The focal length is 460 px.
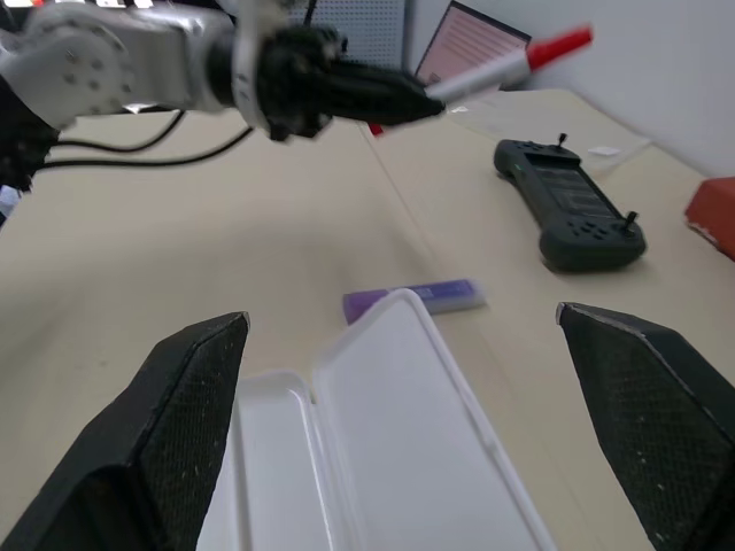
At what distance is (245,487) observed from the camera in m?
0.245

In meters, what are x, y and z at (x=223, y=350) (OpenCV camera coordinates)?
(-0.027, 0.014, 0.087)

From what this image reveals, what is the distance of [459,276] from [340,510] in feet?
0.740

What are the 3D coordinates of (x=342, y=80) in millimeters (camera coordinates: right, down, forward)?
(-10, -106, 245)

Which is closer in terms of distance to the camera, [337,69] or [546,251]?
[337,69]

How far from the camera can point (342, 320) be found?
349 millimetres

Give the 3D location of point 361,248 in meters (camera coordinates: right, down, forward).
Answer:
(0.000, -0.026, 0.422)

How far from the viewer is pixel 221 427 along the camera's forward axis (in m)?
0.084

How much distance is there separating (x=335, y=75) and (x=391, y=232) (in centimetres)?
21.3

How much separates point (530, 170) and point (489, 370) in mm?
257

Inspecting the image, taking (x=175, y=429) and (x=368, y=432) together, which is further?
(x=368, y=432)

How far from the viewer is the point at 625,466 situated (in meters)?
0.077

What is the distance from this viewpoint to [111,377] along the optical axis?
0.990 ft

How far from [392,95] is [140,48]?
144mm

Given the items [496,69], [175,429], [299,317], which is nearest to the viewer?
[175,429]

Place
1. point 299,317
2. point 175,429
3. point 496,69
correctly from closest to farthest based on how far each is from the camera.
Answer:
1. point 175,429
2. point 496,69
3. point 299,317

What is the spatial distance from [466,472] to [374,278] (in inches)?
8.46

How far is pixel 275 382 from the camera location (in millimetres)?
296

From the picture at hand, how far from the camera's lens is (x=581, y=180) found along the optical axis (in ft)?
1.608

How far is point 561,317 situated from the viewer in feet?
0.338

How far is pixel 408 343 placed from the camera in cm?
24.7

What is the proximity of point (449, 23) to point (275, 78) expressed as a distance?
3.340 feet

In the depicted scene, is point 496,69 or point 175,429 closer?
point 175,429
